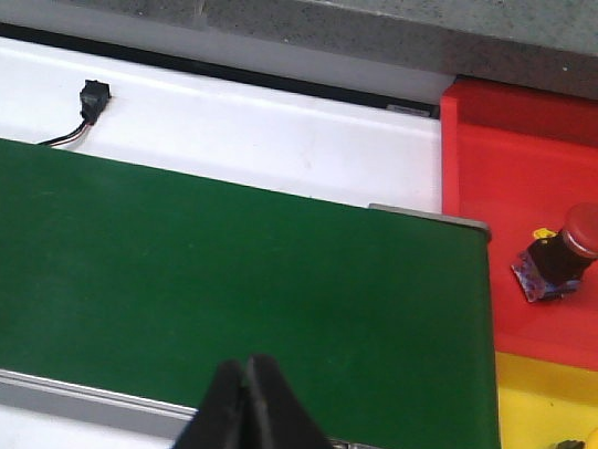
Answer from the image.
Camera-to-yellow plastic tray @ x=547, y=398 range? 35.9 cm
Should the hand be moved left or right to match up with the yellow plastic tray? right
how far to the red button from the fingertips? 31.6 cm
